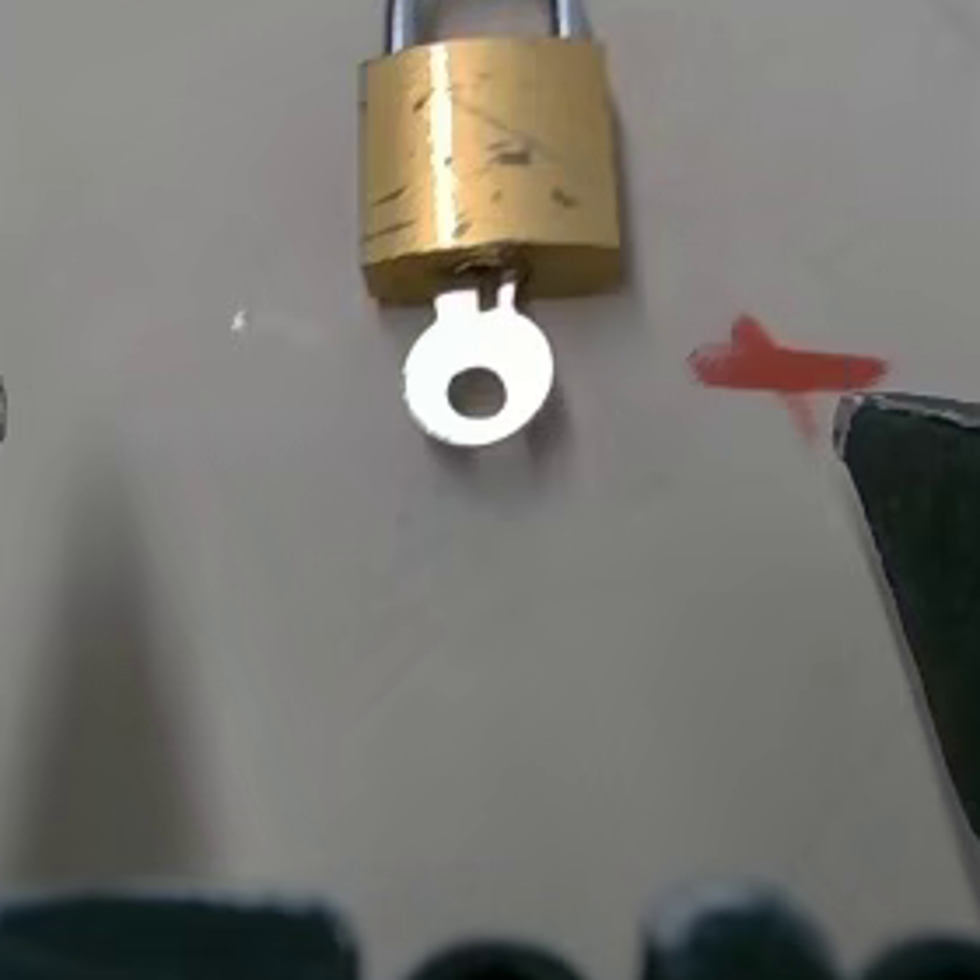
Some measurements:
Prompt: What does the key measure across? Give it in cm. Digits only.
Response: 1.3

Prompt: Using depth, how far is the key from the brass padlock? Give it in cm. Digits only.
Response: 1.8

